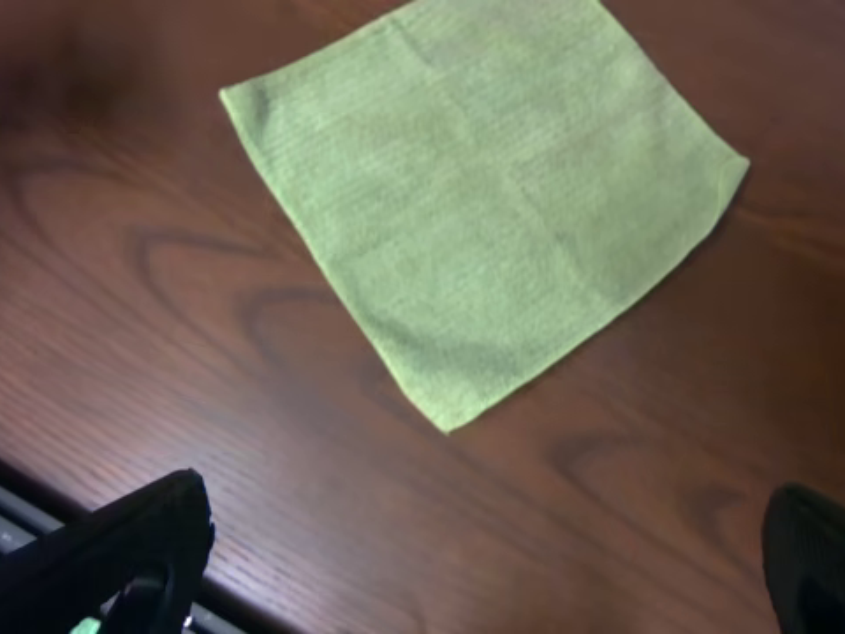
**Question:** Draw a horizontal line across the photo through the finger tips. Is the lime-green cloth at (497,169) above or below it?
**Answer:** Above.

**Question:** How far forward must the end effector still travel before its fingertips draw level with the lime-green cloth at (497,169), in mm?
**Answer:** 356 millimetres.

